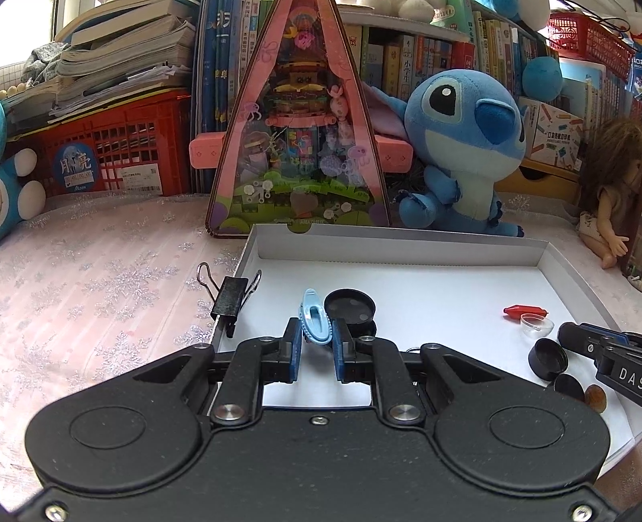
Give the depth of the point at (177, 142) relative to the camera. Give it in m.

0.32

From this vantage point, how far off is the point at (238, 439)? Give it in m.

0.05

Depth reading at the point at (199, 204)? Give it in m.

0.32

